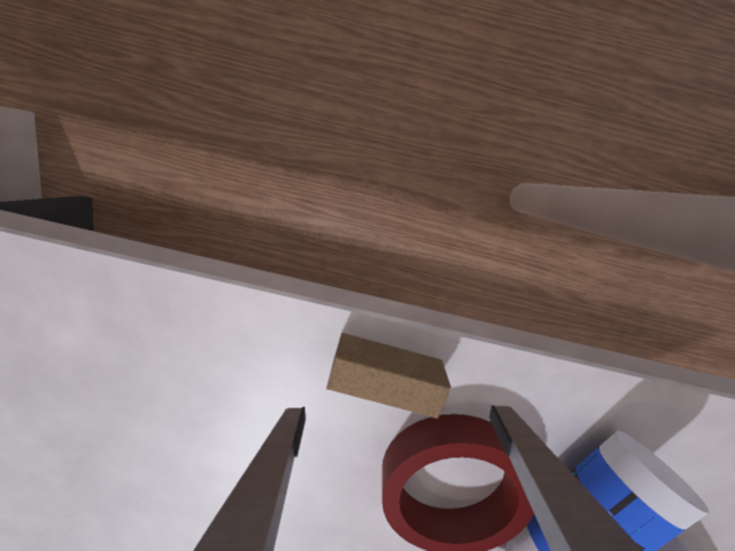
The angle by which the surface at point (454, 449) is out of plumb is 88°.
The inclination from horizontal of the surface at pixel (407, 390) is 0°.
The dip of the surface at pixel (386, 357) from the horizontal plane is 90°.
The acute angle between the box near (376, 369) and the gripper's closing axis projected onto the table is 16°.
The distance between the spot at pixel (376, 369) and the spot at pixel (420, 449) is 0.07 metres.
